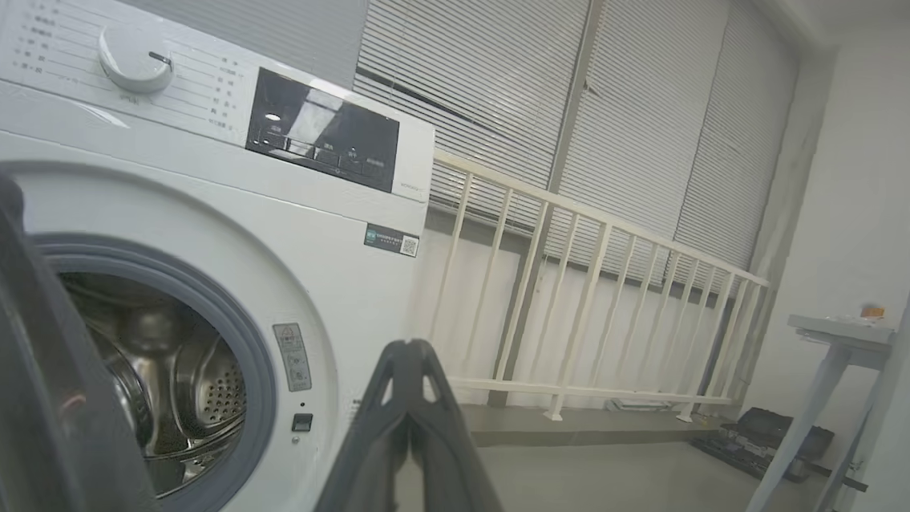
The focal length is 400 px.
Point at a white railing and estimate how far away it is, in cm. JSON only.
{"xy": [670, 354], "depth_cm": 168.5}
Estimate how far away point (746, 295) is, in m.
1.761
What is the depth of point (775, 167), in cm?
192.9
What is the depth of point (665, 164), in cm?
162.7
